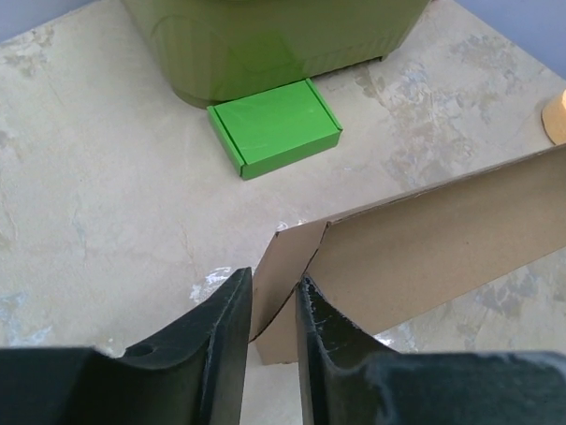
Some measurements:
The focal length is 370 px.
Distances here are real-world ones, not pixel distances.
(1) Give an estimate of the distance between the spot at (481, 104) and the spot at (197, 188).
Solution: 42.2 cm
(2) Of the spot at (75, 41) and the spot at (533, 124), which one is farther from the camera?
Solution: The spot at (533, 124)
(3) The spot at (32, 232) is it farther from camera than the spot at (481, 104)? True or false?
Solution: False
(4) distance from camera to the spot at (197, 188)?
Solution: 37.9 cm
